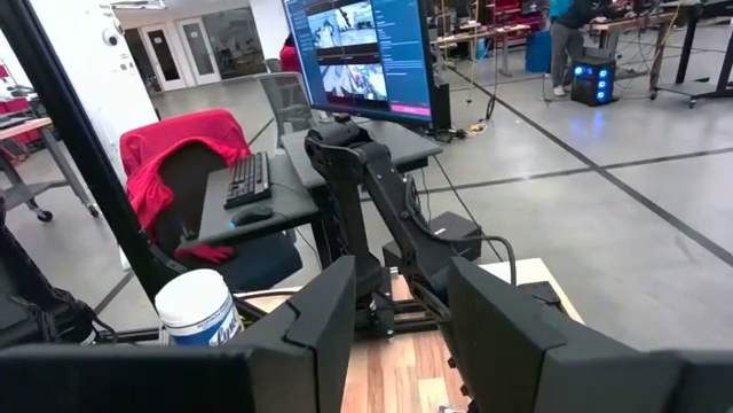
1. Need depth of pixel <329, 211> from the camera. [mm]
1136 mm.
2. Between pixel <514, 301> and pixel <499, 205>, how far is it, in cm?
280.6 cm.
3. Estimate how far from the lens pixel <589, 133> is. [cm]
360.7 cm.
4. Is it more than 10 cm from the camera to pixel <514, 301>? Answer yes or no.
No.
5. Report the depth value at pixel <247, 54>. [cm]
529.1 cm.
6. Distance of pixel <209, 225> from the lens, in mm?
1118 mm.
